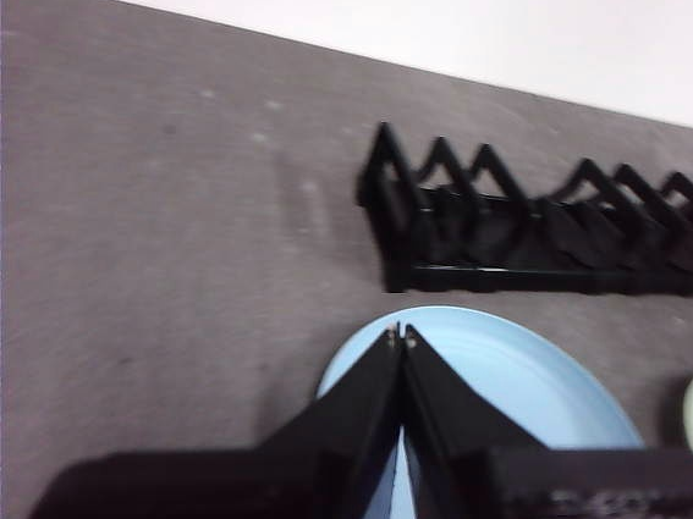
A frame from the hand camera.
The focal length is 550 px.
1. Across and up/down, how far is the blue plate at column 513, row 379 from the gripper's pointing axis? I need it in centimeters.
It's 7.7 centimeters to the right and 15.4 centimeters down.
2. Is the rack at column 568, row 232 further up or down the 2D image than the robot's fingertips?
The rack at column 568, row 232 is further up in the 2D image.
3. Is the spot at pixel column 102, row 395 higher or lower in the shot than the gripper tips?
The spot at pixel column 102, row 395 is lower in the shot.
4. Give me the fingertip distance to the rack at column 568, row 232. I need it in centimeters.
The rack at column 568, row 232 is 42.2 centimeters away.
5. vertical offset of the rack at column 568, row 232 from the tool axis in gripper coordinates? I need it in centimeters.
The gripper's vertical error to the rack at column 568, row 232, expressed in its own frame, is 11.2 centimeters down.
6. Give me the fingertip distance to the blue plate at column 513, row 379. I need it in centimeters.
The blue plate at column 513, row 379 is 26.6 centimeters away.
